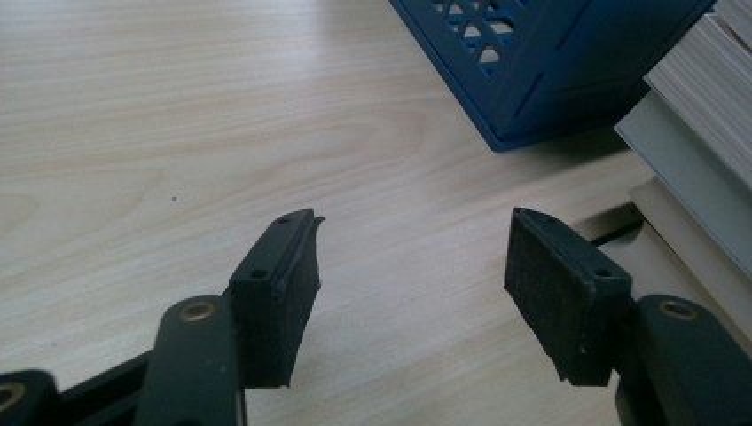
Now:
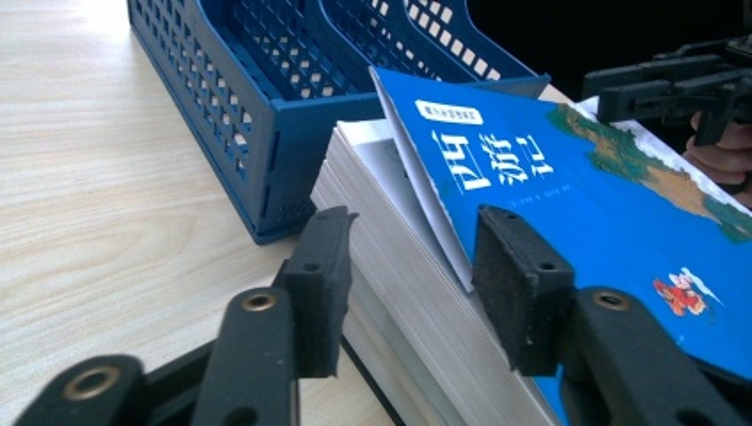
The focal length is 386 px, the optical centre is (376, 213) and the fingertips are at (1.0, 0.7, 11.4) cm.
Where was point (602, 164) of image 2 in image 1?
out of view
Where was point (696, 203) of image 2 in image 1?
out of view
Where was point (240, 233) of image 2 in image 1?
[475, 136]
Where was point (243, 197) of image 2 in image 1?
[480, 95]
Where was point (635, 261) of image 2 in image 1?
out of view
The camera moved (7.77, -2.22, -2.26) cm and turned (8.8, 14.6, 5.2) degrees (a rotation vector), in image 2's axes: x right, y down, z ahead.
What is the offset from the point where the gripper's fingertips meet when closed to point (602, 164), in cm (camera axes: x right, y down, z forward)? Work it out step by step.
Match in image 1: out of view, so can't triangulate
Depth by eye ≈ 22.3 cm
Right of the camera = (x − centre x) × depth / focal length = (602 − 376) × 22.3 / 386 = 13.1 cm
Down from the camera = (y − centre y) × depth / focal length = (164 − 213) × 22.3 / 386 = -2.8 cm
From the fingertips = (right, down, depth) − fingertips = (13.1, -2.8, 22.3) − (1.0, 0.7, 11.4) = (12.1, -3.5, 10.9) cm
Between the fingers? no
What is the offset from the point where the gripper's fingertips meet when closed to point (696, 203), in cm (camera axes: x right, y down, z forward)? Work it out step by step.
Match in image 1: out of view, so can't triangulate
Depth by eye ≈ 23.7 cm
Right of the camera ≈ 19.8 cm
Down from the camera ≈ -0.6 cm
From the fingertips = (right, down, depth) − fingertips = (19.8, -0.6, 23.7) − (1.0, 0.7, 11.4) = (18.8, -1.3, 12.3) cm
Between the fingers? no
